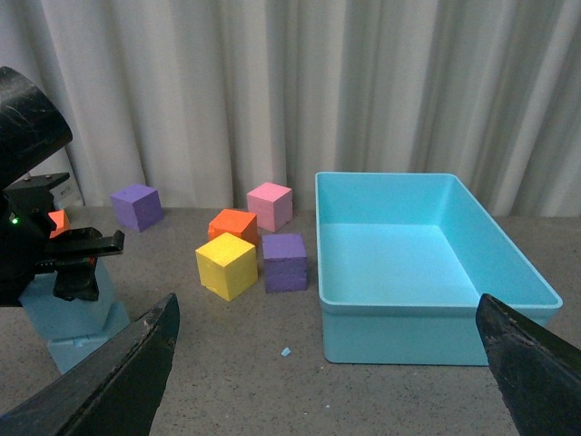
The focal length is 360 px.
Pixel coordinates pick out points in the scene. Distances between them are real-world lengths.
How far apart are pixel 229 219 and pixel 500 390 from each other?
0.509m

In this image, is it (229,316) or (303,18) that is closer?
(229,316)

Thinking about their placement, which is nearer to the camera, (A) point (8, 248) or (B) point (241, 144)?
(A) point (8, 248)

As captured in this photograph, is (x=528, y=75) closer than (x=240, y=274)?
No

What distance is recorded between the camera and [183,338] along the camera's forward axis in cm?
44.5

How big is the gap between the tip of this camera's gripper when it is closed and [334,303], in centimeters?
26.0

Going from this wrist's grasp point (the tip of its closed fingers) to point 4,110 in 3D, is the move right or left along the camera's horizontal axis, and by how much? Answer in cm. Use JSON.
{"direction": "left", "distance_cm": 18.0}

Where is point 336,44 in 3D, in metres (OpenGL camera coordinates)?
(0.075, 0.295, -0.595)

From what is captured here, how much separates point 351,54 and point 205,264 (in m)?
0.426

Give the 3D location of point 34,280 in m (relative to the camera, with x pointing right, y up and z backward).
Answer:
(-0.224, -0.051, -0.313)

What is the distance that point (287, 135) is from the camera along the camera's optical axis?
69.9cm

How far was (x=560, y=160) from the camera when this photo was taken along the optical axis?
26.94 inches

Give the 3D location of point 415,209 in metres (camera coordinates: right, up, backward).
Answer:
(0.228, 0.024, -0.662)

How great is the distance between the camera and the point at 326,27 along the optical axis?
0.595 m

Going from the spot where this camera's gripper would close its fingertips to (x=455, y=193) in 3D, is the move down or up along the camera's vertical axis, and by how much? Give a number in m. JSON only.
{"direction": "up", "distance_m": 0.070}

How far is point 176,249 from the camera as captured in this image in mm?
614

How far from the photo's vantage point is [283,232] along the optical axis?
66.4cm

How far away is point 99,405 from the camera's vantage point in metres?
0.065

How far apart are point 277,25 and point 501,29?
0.355 meters

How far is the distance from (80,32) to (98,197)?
0.311m

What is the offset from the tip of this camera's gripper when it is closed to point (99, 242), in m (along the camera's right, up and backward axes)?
(-0.169, 0.005, -0.202)

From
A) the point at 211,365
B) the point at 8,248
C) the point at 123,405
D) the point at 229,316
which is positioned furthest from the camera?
the point at 229,316

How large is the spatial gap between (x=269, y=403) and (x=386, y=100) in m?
0.546

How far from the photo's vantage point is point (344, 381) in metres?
0.391

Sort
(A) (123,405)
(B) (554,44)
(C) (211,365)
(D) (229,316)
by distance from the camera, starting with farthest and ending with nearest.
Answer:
(B) (554,44) > (D) (229,316) > (C) (211,365) > (A) (123,405)

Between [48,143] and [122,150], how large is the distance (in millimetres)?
481

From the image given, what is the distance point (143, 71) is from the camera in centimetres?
62.9
